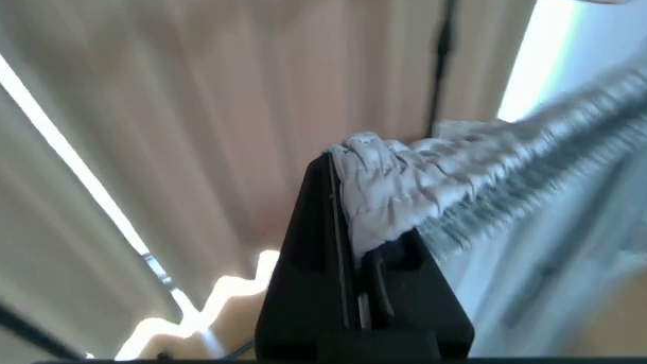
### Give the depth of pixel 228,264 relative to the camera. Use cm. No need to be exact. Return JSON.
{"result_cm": 102}

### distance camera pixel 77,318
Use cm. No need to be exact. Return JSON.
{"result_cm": 82}

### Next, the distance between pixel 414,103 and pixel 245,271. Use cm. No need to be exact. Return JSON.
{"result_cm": 73}

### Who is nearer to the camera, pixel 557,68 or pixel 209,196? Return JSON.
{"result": "pixel 209,196"}

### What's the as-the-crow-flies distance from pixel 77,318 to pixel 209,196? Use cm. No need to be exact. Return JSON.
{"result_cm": 45}

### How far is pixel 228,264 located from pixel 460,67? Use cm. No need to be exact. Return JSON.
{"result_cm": 92}

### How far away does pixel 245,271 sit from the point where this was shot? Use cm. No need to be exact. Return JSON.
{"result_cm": 107}

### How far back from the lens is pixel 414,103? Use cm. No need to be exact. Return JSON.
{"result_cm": 103}

